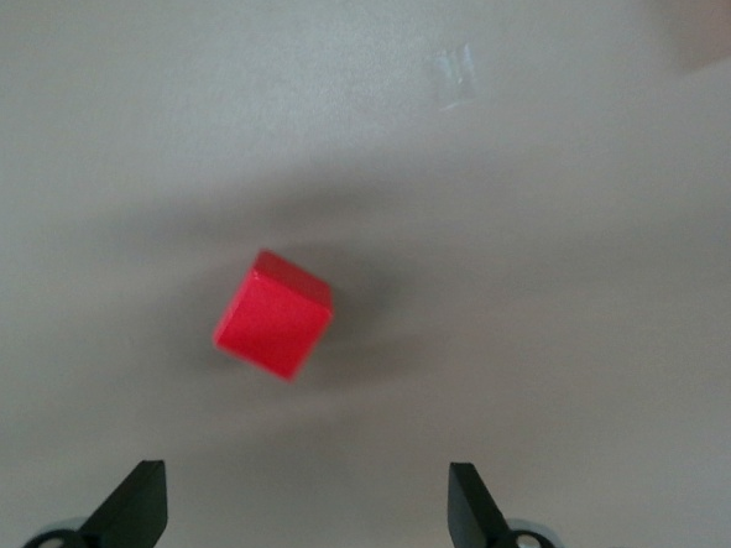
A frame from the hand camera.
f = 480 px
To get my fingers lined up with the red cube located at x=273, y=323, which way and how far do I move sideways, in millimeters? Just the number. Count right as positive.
-24
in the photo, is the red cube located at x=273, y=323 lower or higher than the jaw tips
higher
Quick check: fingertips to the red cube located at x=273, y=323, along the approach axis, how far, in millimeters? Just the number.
91
